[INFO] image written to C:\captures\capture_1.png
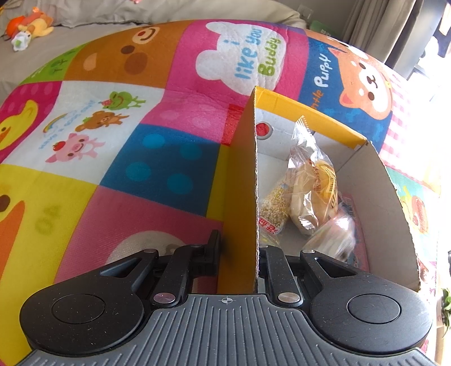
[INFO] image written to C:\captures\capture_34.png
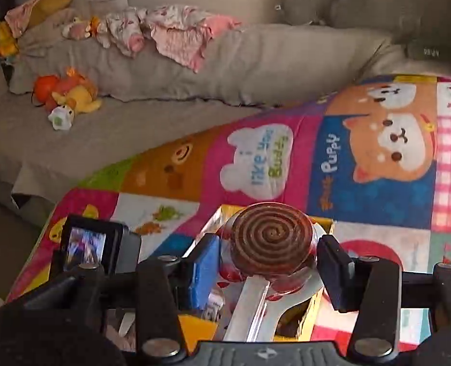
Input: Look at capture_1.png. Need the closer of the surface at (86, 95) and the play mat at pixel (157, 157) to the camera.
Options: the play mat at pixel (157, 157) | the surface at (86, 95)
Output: the play mat at pixel (157, 157)
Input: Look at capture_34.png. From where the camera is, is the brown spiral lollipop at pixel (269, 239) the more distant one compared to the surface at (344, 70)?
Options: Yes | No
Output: No
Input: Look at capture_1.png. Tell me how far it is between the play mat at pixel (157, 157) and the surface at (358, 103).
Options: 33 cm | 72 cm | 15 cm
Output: 33 cm
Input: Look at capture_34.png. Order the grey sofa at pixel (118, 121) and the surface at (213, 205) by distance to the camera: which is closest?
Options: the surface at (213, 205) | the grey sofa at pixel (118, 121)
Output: the surface at (213, 205)
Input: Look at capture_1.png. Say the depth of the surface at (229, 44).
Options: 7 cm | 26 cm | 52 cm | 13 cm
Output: 26 cm
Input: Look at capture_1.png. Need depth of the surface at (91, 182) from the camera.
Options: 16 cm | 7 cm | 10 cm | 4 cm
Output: 16 cm
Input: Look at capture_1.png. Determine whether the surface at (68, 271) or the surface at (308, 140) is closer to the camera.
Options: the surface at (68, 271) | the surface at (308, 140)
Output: the surface at (68, 271)
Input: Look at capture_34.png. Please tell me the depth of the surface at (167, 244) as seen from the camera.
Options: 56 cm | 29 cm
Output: 56 cm
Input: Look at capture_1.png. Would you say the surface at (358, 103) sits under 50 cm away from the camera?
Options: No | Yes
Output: Yes
